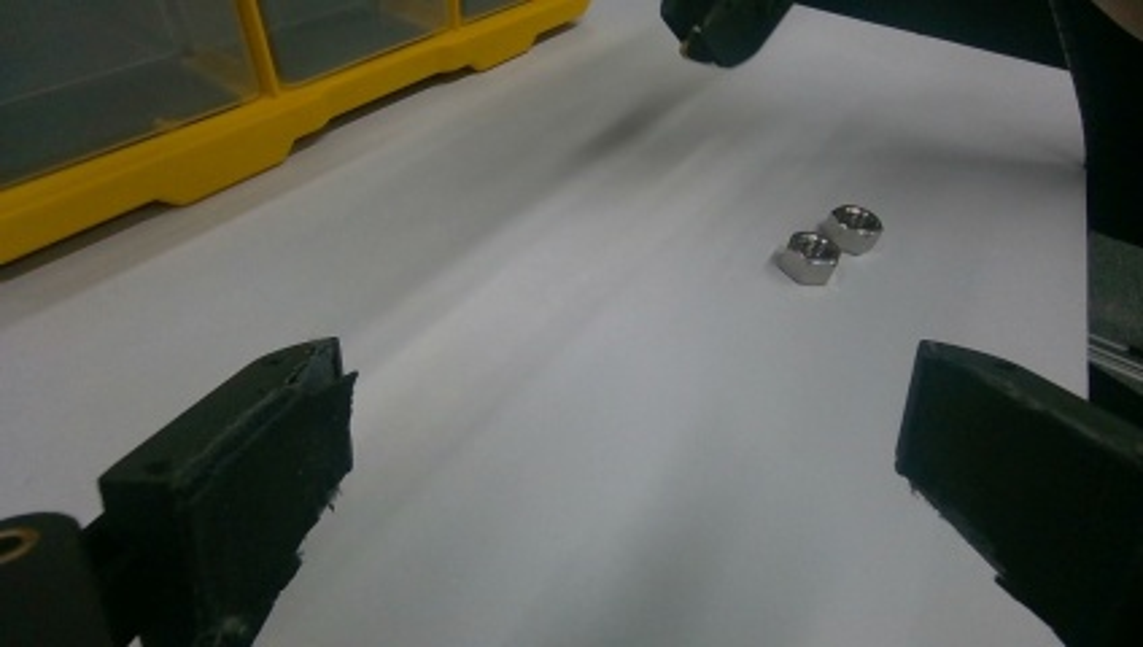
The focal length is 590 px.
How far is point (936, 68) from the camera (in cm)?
42.5
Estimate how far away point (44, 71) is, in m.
0.205
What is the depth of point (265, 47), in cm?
25.2
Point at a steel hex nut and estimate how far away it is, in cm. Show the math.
Location: (812, 254)
Edge pixels: (793, 279), (827, 237)
Apparent size = √((827 - 793)² + (279 - 237)²) = 54 px
Real size ≈ 2.3 cm
Depth = focal length · real size / apparent size = 590 · 2.3 / 54 = 25.1 cm
